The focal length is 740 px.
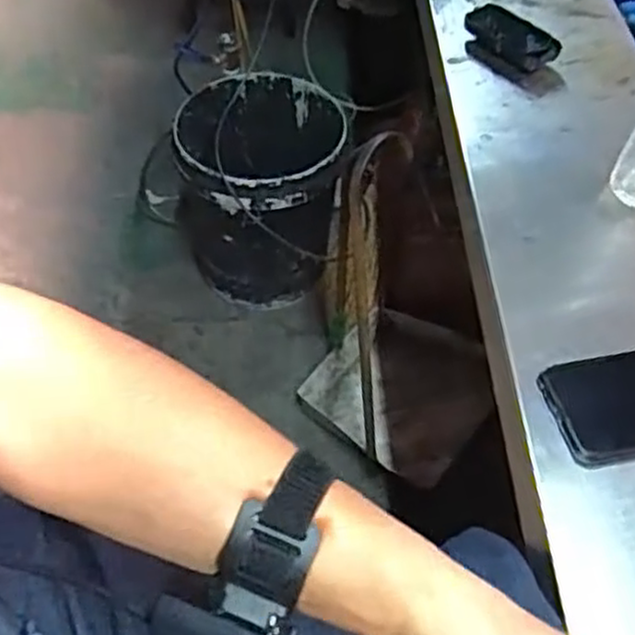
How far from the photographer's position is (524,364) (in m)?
0.595

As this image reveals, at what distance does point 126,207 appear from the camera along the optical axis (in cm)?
167.0

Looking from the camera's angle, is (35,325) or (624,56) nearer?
(35,325)

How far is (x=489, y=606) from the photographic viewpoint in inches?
12.14

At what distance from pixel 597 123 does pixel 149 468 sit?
653mm

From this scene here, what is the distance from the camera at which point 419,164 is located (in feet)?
4.539

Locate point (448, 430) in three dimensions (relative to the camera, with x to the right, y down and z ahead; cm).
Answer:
(22.3, 19.3, 131.9)

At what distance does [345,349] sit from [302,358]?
0.091 m

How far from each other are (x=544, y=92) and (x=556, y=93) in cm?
1.3

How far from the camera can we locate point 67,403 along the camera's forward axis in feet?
1.023

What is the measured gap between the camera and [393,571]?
0.312 meters

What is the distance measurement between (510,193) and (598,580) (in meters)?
0.350

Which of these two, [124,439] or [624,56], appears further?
[624,56]

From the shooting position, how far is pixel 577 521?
1.728 feet

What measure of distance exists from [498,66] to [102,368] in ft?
2.209

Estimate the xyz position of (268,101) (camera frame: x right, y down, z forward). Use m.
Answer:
(-0.098, -0.426, 1.417)

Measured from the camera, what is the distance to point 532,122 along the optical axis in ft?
2.596

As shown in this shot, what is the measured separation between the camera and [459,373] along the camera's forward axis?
4.417ft

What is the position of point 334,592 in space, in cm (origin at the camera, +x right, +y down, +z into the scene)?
(0.6, 11.3, 31.9)

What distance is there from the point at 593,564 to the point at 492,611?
9.30 inches
